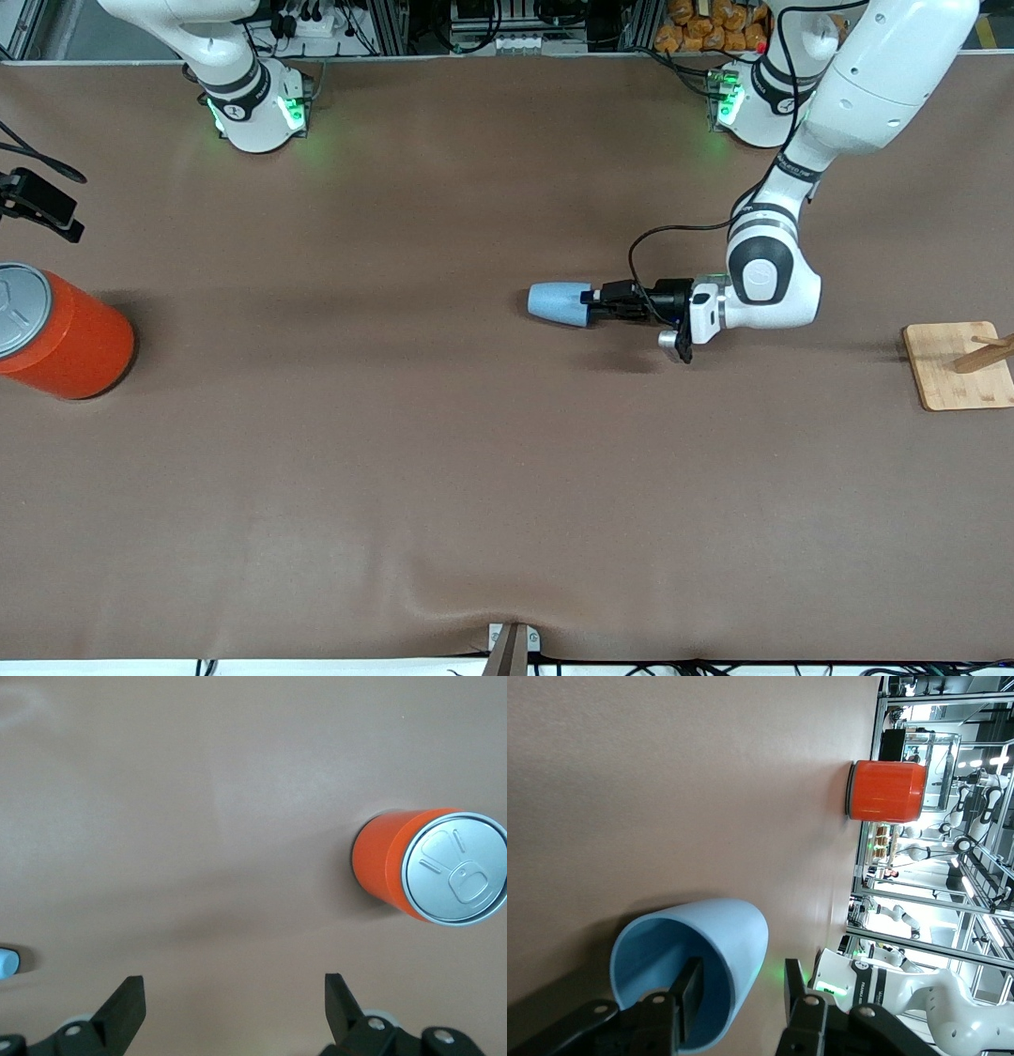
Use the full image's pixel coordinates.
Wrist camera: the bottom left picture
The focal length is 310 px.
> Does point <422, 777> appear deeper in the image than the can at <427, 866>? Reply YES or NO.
YES
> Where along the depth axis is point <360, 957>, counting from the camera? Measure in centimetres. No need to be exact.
67
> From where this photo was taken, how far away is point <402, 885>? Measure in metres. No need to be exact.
0.44
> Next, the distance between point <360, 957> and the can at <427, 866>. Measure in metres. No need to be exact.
0.30
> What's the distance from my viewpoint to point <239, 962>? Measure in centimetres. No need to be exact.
67
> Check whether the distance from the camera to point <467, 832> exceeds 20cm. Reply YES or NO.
YES
